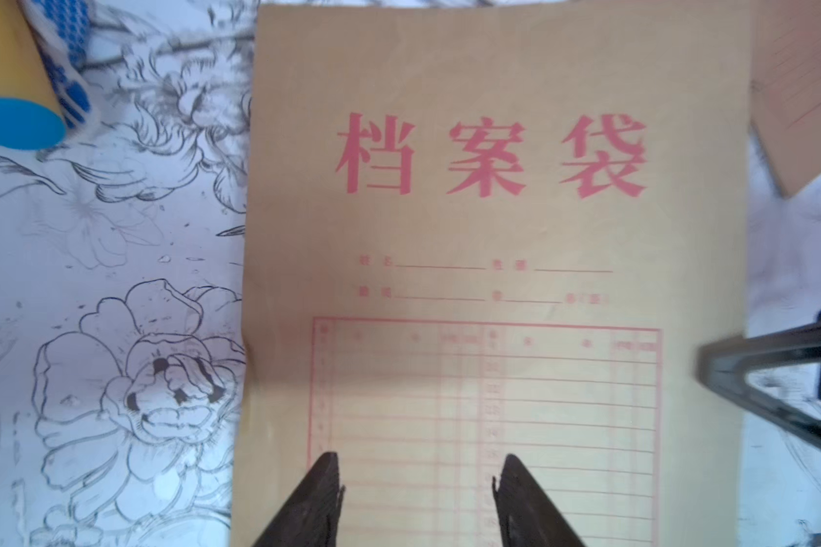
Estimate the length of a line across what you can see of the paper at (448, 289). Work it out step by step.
Physical size ≈ 25.0 cm
Opposite edges: (244, 284), (743, 297)
Size in the image = sqrt((743 - 244)^2 + (297 - 284)^2) = 499 px
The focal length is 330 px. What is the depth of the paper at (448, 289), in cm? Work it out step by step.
Depth = focal length * physical size / size in the image = 330 * 25.0 / 499 = 16.5 cm
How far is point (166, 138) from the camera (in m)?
0.168
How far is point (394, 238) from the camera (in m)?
0.164
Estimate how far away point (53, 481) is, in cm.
14.9
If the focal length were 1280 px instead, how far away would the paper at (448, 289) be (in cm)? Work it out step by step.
Depth = focal length * physical size / size in the image = 1280 * 25.0 / 499 = 64.1 cm
